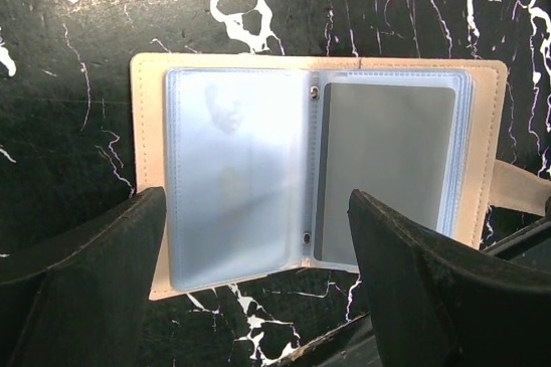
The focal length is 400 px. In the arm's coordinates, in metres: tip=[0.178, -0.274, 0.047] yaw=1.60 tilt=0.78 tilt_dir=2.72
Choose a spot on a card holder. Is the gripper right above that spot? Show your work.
Card holder: at (255, 211)
Spot straight below the gripper: (236, 185)
Offset right in the image ≈ 0.009 m
Offset up in the image ≈ -0.012 m
Image right, in the arm's axes = (cos(yaw), sin(yaw)) = (cos(1.60), sin(1.60)) = (-0.029, 1.000)
Image up, in the arm's axes = (-sin(yaw), cos(yaw)) = (-1.000, -0.029)
Move = offset right × image right + offset up × image up = 0.009 × (-0.029, 1.000) + (-0.012) × (-1.000, -0.029) = (0.012, 0.009) m
Target = tip + move = (0.178, -0.274) + (0.012, 0.009) = (0.190, -0.265) m
Length of the move = √(0.012² + 0.009²) = 0.015 m
Lined up (within 0.02 m)? 0.015 < 0.02, so yes
